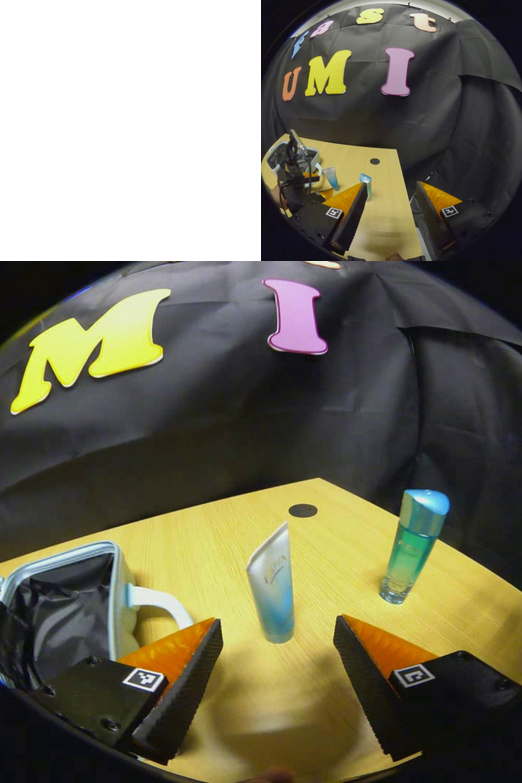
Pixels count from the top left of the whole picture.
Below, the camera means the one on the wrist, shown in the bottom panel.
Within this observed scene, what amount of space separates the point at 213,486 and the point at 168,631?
33.6 centimetres

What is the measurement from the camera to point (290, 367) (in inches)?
15.32

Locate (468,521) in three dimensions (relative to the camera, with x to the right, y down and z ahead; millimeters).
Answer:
(607, -6, 471)

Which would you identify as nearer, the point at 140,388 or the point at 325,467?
the point at 140,388

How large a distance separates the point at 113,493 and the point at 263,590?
392 millimetres

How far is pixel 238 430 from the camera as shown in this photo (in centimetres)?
42.3

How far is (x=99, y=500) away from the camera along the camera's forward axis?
0.369 m

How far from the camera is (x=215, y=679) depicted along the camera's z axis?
156 millimetres

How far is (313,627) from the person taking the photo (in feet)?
0.662

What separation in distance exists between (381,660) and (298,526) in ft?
0.991

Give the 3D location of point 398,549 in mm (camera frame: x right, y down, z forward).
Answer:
(124, 28, 180)

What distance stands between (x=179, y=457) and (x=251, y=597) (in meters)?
0.315

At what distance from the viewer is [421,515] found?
145 mm

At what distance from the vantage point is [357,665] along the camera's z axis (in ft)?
0.278

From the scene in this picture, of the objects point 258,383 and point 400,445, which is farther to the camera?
point 400,445

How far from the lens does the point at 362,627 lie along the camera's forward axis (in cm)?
11.3

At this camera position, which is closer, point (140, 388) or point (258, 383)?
point (140, 388)
